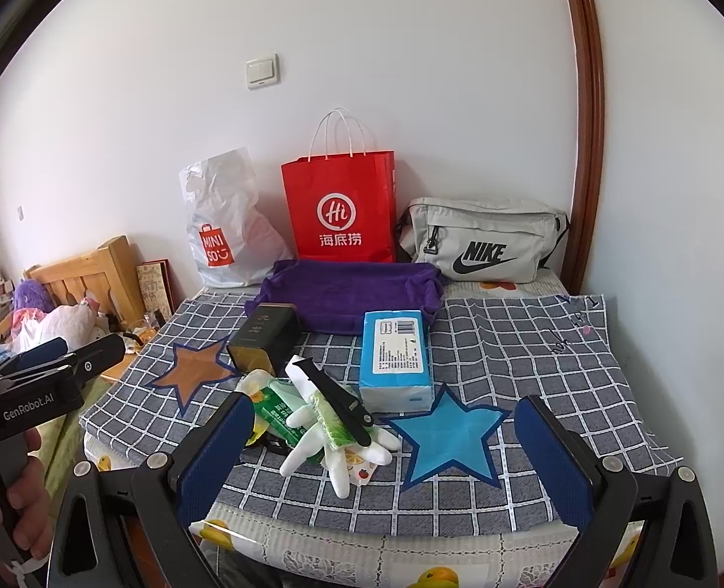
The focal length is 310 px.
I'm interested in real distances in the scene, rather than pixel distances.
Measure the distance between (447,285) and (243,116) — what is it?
67.7 cm

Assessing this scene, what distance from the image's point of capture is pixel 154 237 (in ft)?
2.97

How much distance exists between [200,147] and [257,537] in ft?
2.99

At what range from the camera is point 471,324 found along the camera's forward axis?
1.735ft

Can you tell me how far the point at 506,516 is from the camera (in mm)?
241

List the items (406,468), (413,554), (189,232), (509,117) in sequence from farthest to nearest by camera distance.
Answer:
(189,232) → (509,117) → (406,468) → (413,554)

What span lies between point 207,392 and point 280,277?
1.037 feet

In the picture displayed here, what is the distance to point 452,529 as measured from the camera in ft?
0.79

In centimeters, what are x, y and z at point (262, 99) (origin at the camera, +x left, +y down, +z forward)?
(26.2, -49.9, 65.3)

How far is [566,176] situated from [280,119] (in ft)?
2.46

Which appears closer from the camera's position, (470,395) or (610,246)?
(470,395)

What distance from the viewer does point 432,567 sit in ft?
0.69

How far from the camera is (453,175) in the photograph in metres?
0.70

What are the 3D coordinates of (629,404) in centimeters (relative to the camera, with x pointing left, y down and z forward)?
(-39.2, 16.0, 30.6)

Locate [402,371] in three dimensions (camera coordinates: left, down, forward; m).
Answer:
(-0.051, 0.098, 0.379)

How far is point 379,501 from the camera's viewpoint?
281 mm

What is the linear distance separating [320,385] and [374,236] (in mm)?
403

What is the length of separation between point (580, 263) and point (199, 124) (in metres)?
1.13

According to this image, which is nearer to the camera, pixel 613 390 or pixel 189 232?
pixel 613 390

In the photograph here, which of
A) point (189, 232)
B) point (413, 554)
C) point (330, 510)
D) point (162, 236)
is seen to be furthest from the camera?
point (162, 236)

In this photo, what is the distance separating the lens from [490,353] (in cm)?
45.2

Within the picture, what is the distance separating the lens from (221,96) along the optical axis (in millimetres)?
655

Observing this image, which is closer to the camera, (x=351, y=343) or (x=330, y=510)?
(x=330, y=510)
